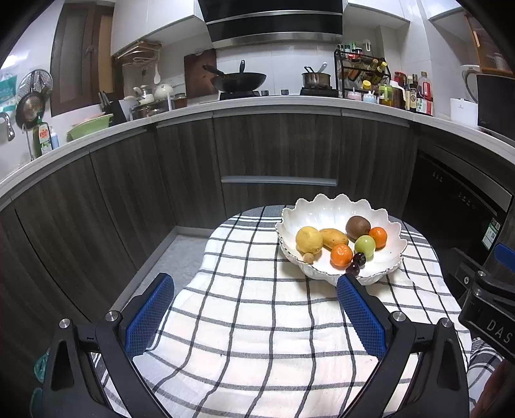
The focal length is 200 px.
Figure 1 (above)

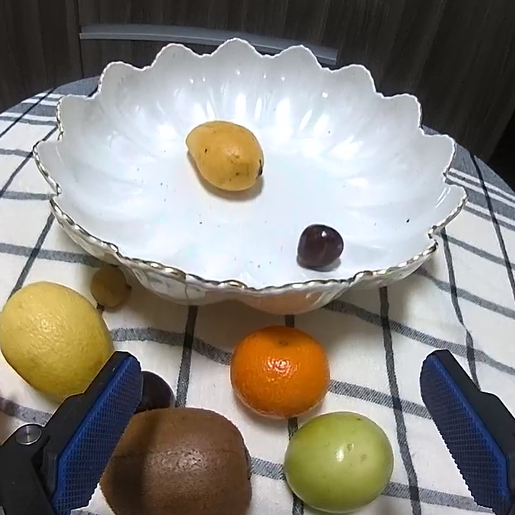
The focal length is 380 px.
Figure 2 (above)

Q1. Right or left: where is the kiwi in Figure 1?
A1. Right

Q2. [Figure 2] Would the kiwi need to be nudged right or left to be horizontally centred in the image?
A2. Right

